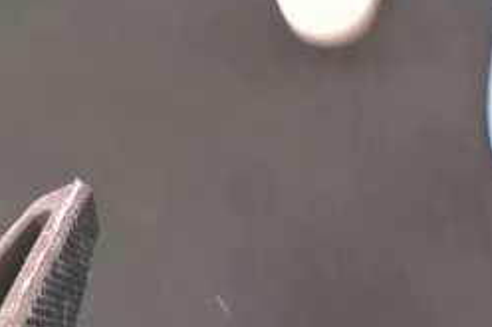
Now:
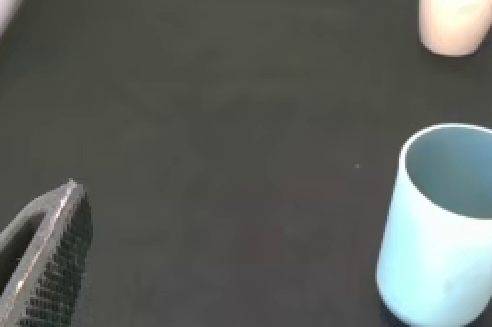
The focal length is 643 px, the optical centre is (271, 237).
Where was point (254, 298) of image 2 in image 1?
out of view
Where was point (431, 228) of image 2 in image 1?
out of view
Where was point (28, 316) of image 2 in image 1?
on the gripper
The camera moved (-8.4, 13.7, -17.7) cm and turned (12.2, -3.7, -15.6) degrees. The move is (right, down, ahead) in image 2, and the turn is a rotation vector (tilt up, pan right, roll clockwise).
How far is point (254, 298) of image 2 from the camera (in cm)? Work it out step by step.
Match in image 1: out of view, so can't triangulate
Estimated depth ≈ 37.6 cm
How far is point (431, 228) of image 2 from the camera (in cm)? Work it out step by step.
Match in image 1: out of view, so can't triangulate
Estimated depth ≈ 31.1 cm
